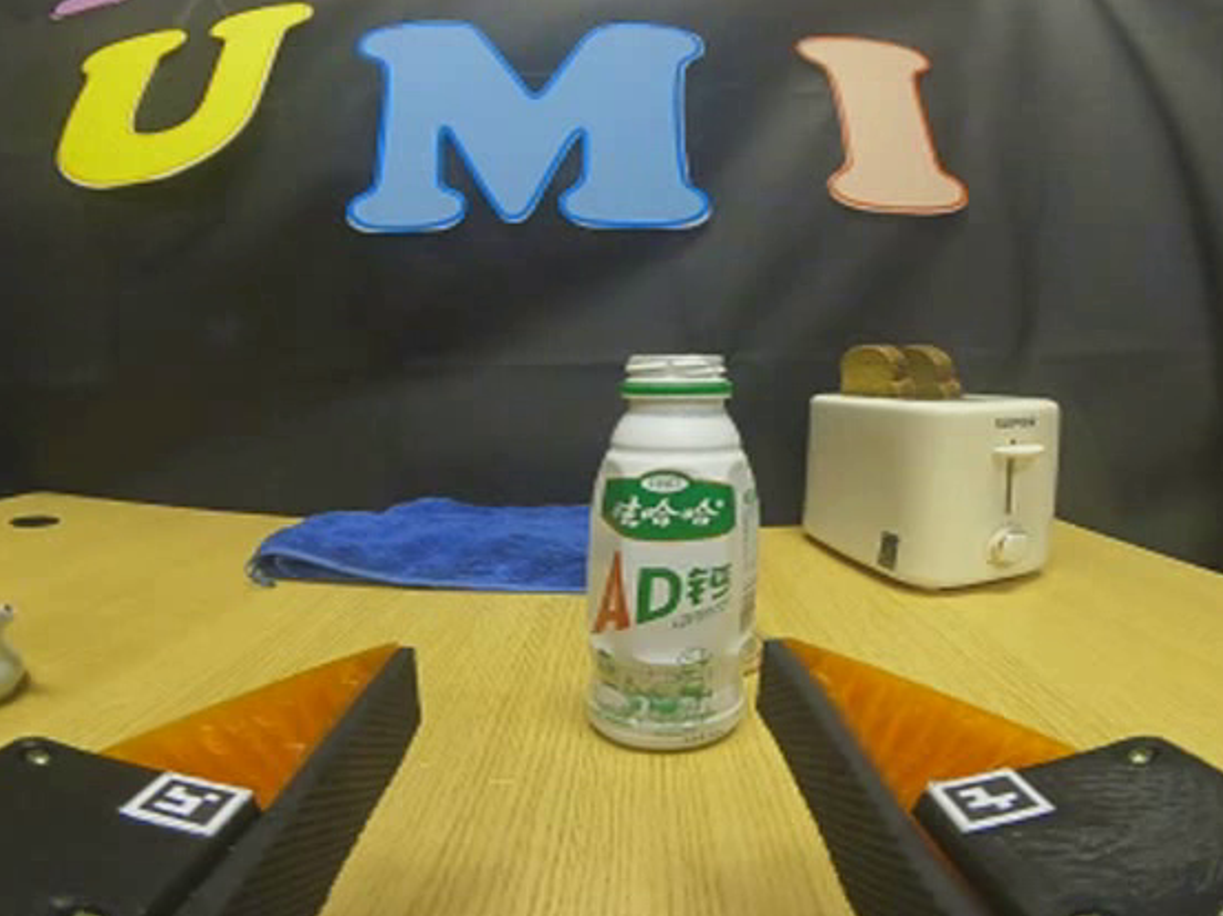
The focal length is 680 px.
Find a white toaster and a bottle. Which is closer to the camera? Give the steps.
White toaster: pixel (932, 467), depth: about 40.3 cm
Bottle: pixel (677, 496), depth: about 22.6 cm
Compare the depths: 22.6 < 40.3
Closer: bottle
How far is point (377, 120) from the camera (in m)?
0.586
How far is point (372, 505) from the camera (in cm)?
64.4
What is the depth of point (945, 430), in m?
0.395
